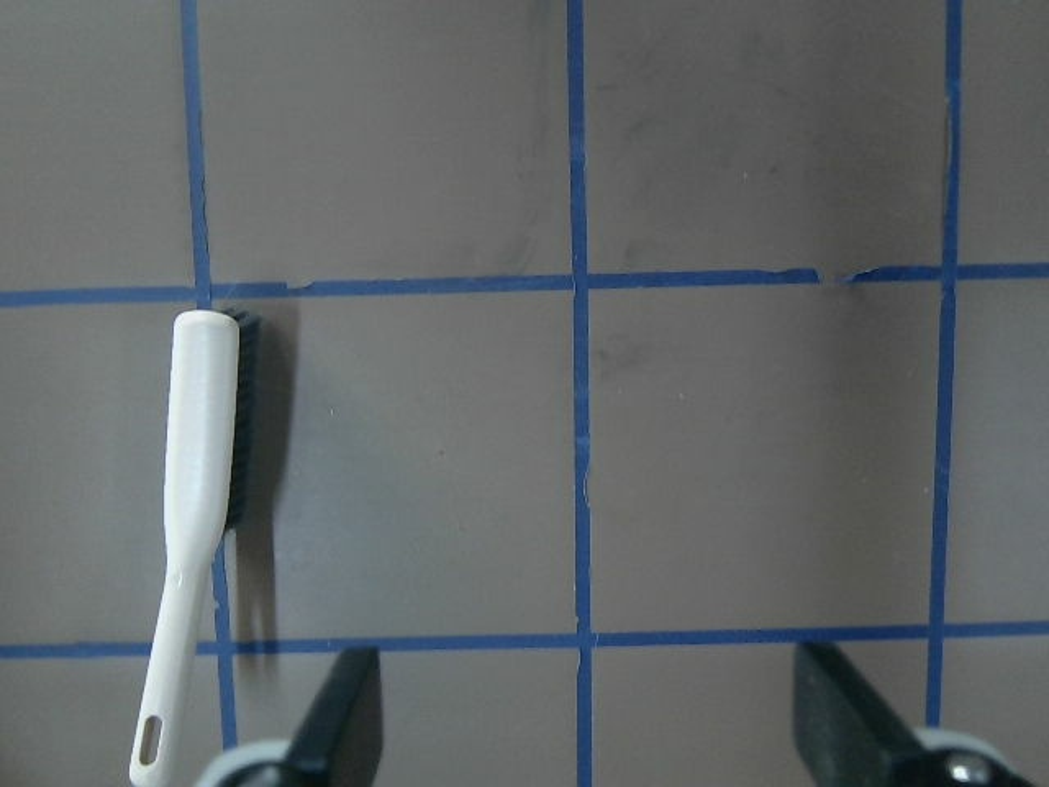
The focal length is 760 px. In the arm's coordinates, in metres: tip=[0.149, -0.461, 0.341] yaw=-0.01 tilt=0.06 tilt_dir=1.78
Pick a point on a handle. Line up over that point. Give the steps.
Handle: at (158, 730)
Going straight down, the gripper lands at: (555, 464)
Gap right in the image ≈ -0.238 m
Gap up in the image ≈ -0.145 m
Image right, in the arm's axes = (cos(yaw), sin(yaw)) = (cos(-0.01), sin(-0.01)) = (1.000, -0.010)
Image up, in the arm's axes = (-sin(yaw), cos(yaw)) = (0.010, 1.000)
Move = gap right × image right + gap up × image up = -0.238 × (1.000, -0.010) + (-0.145) × (0.010, 1.000) = (-0.239, -0.143) m
Goal = tip + move = (0.149, -0.461) + (-0.239, -0.143) = (-0.090, -0.604) m
Distance to move = √((-0.239)² + (-0.143)²) = 0.279 m
Lined up before the move (within 0.02 m)? 0.279 ≥ 0.02, so no
